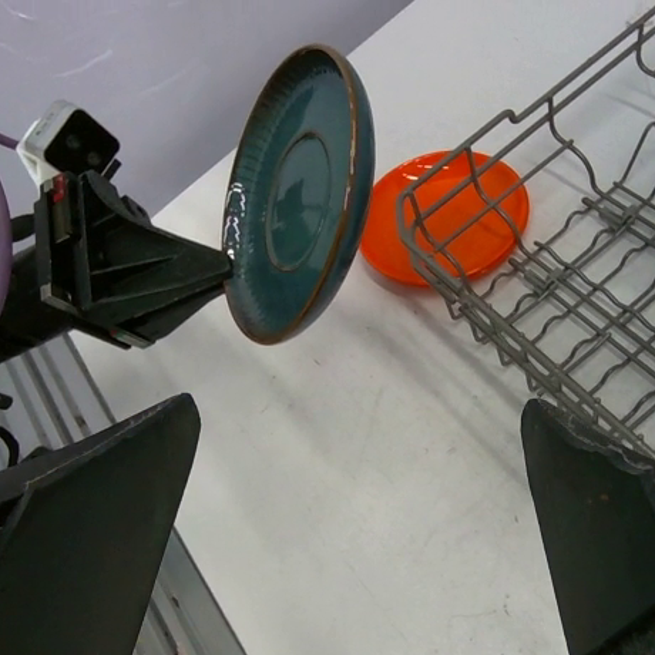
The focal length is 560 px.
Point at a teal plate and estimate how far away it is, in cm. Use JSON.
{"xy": [304, 167], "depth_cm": 28.0}
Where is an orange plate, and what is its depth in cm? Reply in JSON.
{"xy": [484, 245], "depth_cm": 47.1}
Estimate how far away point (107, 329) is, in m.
0.325
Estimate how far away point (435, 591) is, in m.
0.372
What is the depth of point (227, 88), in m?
0.665
